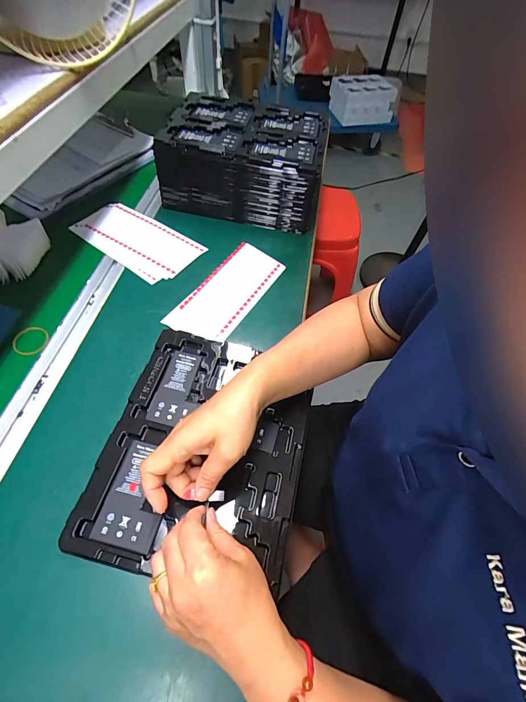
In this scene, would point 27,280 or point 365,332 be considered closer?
point 365,332

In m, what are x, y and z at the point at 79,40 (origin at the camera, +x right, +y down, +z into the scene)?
(-0.228, -0.386, 0.424)

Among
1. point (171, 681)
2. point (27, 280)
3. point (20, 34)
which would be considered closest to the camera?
point (171, 681)

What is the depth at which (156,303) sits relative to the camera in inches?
20.39

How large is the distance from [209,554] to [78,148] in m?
0.746

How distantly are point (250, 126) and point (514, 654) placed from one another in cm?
72.2

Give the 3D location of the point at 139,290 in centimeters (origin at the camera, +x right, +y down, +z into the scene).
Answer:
(-19.0, -9.3, 52.8)

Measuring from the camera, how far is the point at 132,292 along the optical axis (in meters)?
0.523

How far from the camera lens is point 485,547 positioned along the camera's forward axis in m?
0.202

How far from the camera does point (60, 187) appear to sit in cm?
62.0

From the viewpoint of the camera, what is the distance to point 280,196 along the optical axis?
1.923 feet

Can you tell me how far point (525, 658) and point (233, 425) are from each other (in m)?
0.229

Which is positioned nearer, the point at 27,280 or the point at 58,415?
the point at 58,415

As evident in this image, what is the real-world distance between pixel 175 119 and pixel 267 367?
1.687ft

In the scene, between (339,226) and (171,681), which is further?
(339,226)

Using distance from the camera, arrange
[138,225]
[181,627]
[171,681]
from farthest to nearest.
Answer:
[138,225] > [171,681] > [181,627]

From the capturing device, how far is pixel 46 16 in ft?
1.393

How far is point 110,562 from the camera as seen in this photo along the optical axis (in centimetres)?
33.2

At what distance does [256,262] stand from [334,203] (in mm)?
838

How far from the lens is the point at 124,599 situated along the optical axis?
32.0 cm

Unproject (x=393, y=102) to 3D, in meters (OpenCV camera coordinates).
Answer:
(0.766, -1.460, 2.011)

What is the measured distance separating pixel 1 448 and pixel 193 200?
483 millimetres

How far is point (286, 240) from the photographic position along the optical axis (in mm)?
630
